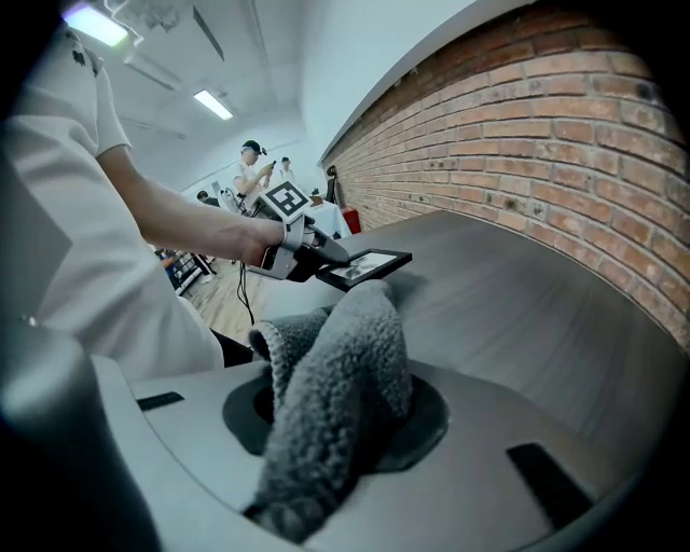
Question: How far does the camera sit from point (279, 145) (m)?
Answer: It's about 2.973 meters away.

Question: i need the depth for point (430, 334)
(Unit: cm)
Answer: Estimated at 22.6 centimeters.

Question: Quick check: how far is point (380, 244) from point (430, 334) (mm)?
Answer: Roughly 366 millimeters in a straight line.

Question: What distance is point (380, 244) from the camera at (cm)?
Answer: Around 53.7 centimeters.

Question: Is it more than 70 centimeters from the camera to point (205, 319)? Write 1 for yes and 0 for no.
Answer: 1

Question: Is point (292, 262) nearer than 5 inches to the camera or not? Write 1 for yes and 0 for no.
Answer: 0

